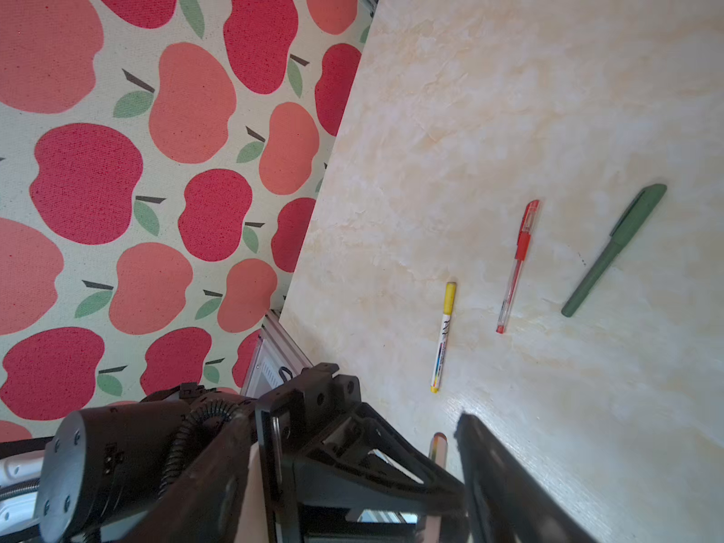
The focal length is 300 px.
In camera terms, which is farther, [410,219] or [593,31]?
[410,219]

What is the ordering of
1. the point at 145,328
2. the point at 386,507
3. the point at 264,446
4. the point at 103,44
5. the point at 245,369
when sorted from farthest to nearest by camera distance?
1. the point at 245,369
2. the point at 145,328
3. the point at 103,44
4. the point at 264,446
5. the point at 386,507

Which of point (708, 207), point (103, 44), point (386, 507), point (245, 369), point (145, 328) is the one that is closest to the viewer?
point (386, 507)

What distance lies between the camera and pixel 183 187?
1.847 feet

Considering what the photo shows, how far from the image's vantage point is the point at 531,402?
0.345m

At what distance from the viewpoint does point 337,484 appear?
0.145 metres

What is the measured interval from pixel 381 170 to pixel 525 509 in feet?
1.746

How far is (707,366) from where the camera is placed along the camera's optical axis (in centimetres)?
26.1

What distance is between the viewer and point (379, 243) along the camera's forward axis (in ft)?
1.745

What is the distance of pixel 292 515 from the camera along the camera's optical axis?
153mm

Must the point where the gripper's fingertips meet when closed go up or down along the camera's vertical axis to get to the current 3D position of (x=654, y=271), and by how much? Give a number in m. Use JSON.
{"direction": "up", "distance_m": 0.048}

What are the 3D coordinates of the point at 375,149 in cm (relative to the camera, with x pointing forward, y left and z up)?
(56.9, -2.5, 21.7)

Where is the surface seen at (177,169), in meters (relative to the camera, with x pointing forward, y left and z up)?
(0.547, 0.345, 0.179)

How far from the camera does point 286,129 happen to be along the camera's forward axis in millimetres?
651

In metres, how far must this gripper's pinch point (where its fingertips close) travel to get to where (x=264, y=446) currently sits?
0.094

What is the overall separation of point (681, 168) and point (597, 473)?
0.274 m

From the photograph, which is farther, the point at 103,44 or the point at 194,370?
the point at 194,370

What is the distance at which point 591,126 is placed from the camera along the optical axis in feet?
1.102

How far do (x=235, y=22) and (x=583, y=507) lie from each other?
79.8 centimetres

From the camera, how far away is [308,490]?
150mm

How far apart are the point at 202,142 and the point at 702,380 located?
72.3 centimetres

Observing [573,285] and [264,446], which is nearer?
[264,446]

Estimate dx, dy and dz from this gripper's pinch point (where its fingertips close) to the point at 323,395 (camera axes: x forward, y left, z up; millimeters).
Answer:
(93, 21, -24)

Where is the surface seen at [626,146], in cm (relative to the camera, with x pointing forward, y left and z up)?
(31.3, -26.7, 11.8)

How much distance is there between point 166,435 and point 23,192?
526 mm

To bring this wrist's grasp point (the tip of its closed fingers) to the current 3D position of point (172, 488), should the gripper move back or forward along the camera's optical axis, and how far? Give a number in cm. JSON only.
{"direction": "back", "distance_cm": 2.9}

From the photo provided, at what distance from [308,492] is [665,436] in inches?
12.25
